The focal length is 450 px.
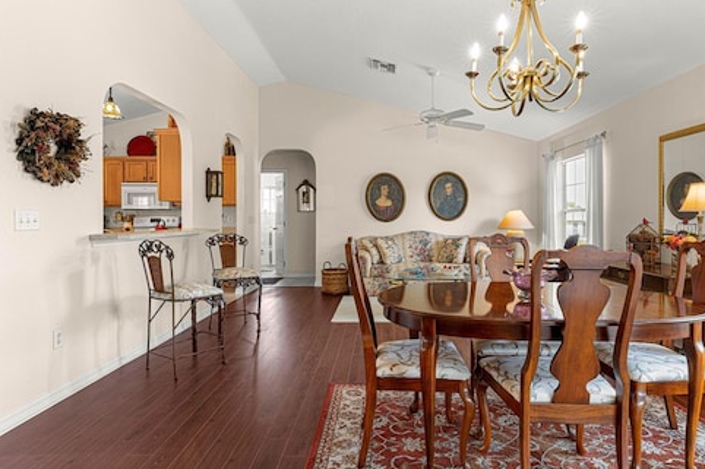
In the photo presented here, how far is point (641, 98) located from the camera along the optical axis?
172 inches

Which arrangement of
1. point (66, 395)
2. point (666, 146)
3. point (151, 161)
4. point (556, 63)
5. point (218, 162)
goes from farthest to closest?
point (151, 161)
point (218, 162)
point (666, 146)
point (66, 395)
point (556, 63)

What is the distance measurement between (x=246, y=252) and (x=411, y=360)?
5.40 meters

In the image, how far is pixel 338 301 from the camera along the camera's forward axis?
6.50 m

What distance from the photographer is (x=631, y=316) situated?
169cm

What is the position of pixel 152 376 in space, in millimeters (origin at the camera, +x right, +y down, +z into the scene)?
(-1528, 1084, 3589)

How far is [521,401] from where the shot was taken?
182 cm

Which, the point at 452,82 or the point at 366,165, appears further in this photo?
the point at 366,165

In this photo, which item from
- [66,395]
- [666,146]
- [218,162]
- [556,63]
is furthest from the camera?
[218,162]

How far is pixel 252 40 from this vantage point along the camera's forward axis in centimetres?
556

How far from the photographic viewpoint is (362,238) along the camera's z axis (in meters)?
7.25

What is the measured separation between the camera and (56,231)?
3051 mm

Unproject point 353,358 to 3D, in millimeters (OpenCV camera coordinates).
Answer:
(15, 1062, 3901)

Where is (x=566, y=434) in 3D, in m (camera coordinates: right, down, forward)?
(1.19, 1.10, 2.46)

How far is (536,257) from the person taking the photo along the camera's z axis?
1.62 meters

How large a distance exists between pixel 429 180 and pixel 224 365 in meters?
4.88

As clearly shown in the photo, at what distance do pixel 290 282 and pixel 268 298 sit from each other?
5.24 feet

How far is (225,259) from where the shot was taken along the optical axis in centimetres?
712

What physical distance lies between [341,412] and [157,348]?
7.56 feet

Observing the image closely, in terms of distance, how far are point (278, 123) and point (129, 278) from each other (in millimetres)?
4328

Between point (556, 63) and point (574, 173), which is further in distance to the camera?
point (574, 173)

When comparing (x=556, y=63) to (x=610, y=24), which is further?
(x=610, y=24)

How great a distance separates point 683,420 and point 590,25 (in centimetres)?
286
